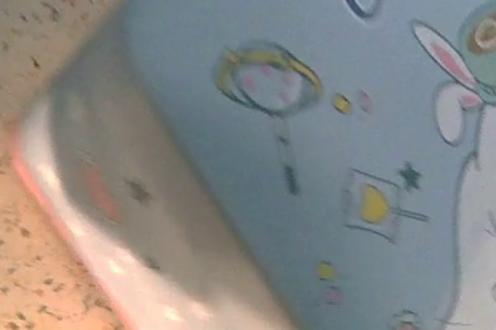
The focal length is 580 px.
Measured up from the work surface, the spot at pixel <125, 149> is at 5.8 centimetres.
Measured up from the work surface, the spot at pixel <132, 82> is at 6.9 centimetres.
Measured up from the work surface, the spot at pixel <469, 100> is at 7.7 centimetres.
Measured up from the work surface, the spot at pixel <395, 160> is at 7.6 centimetres.
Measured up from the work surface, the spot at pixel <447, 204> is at 7.7 centimetres.
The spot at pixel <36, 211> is 0.0 centimetres above the work surface.
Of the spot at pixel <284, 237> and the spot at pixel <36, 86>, the spot at pixel <36, 86> is lower.
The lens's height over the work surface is 14.6 centimetres.
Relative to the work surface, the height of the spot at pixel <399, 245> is 7.7 centimetres.
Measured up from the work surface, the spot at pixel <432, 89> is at 7.7 centimetres.
